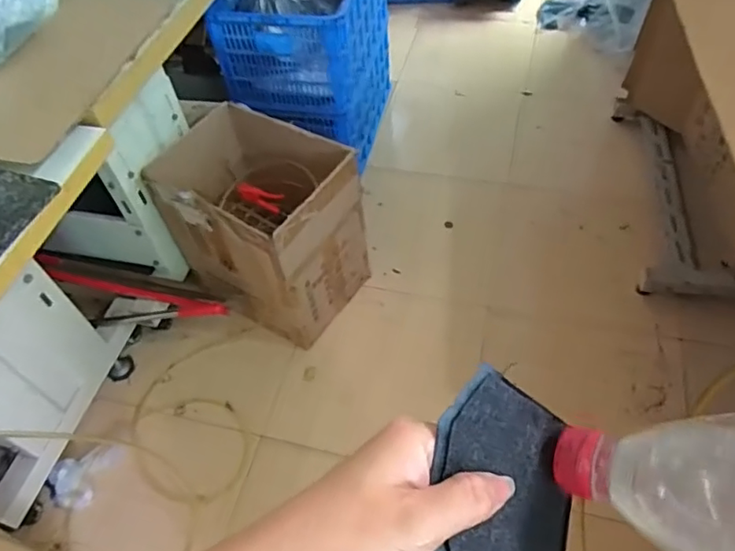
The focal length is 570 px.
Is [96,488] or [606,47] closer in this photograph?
[96,488]

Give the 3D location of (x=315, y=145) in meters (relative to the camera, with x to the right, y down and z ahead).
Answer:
(-0.125, -0.316, 1.380)

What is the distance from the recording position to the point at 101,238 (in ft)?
4.673

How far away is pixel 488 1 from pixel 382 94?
2.403 ft

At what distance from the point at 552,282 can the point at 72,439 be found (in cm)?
126.7

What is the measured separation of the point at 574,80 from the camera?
6.467 ft

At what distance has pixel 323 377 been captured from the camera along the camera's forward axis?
1.472 meters

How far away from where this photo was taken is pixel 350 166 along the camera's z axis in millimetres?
1290

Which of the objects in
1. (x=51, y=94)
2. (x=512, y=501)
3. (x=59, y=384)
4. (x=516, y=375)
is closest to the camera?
(x=512, y=501)

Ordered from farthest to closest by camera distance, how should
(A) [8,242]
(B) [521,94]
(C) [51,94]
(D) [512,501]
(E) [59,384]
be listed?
(B) [521,94] > (E) [59,384] > (C) [51,94] > (A) [8,242] > (D) [512,501]

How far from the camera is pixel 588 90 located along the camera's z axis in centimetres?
194.0

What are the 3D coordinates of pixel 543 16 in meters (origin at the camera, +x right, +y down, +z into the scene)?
(0.673, -0.992, 2.173)

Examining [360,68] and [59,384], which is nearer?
[59,384]

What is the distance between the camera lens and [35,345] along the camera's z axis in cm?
118.7

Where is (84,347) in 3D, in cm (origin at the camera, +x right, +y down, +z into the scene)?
(-66.2, 16.9, 133.0)

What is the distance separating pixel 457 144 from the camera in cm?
188.8

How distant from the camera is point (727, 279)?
1.434 metres

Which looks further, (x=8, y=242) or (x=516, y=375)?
(x=516, y=375)

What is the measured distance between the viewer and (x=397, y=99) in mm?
2021

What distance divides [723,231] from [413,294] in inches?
32.34

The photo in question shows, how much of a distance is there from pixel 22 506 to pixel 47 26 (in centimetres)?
98.5

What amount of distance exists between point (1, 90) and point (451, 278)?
111.0 centimetres

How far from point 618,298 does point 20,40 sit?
1.453 metres
